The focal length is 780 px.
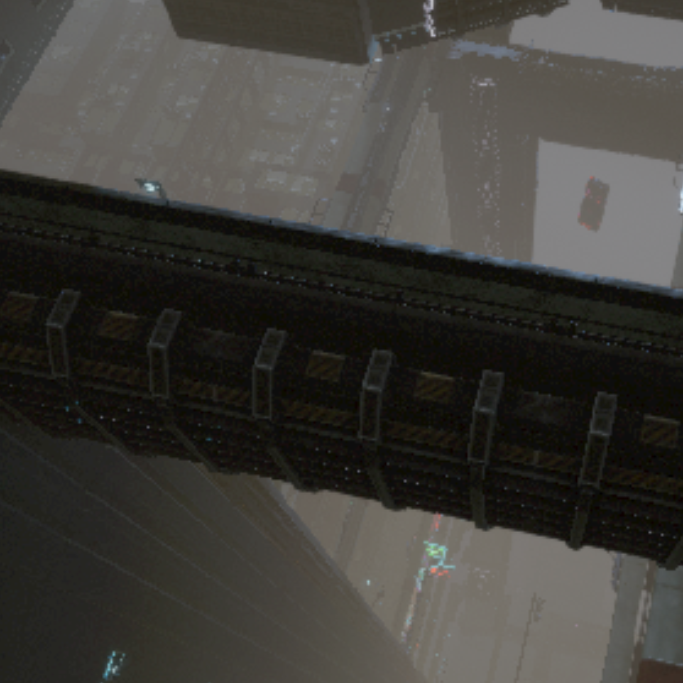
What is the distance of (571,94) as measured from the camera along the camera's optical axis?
43.2m

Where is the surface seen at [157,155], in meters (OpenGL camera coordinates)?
(-13.70, 13.97, -69.91)

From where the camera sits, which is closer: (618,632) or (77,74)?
(618,632)

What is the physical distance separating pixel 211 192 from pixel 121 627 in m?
53.3

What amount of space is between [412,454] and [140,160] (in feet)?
212

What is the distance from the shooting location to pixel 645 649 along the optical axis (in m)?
16.2

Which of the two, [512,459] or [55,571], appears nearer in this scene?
[512,459]

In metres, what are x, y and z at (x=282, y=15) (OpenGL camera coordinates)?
(-1.36, 9.09, -25.36)

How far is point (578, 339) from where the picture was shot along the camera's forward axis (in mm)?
8888

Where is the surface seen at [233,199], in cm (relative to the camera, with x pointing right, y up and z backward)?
(-764, 1036, -6645)

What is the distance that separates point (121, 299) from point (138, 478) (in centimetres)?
672

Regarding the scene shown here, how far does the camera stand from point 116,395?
1080 cm

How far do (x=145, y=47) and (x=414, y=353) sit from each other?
233ft

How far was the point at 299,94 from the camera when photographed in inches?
2799

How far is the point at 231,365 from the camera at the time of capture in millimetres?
10072

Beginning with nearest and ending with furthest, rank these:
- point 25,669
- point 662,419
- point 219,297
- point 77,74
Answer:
point 662,419 → point 219,297 → point 25,669 → point 77,74

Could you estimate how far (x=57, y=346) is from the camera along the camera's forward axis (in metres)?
10.6

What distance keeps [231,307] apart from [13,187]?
3.00 m

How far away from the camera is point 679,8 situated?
24.1 metres

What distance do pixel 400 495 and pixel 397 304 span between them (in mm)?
2726

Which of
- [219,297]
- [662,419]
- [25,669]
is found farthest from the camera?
[25,669]

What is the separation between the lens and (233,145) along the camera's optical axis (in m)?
69.4

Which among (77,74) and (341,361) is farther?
(77,74)
